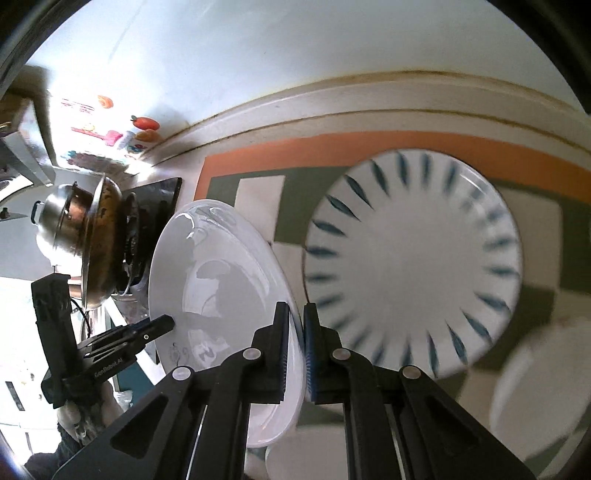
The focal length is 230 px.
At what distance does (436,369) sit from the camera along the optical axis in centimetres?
15.0

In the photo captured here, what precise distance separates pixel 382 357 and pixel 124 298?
2.255 ft

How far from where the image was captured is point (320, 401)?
6.4 cm

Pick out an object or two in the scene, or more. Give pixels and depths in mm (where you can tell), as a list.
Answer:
- pale dish (296, 453)
- metal wok (99, 236): 281 mm
- checked mat (258, 195): 274 mm

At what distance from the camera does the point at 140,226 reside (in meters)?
0.391

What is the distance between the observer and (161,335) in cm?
20.9

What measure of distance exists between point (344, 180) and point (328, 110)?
0.317ft

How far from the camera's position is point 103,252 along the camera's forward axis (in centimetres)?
29.1

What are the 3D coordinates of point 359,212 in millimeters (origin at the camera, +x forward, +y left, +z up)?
(202, -60, 35)

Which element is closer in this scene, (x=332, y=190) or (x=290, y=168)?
(x=332, y=190)

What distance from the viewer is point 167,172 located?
0.439 metres

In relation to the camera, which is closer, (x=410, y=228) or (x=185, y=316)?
(x=410, y=228)

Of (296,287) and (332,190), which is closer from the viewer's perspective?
(332,190)

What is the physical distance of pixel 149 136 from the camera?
35.1 centimetres

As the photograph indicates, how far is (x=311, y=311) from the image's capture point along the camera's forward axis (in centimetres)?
10.7

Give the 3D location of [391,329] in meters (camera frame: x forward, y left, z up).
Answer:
(0.178, -0.085, -0.069)

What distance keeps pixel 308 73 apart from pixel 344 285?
213 millimetres

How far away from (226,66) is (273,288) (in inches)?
8.88
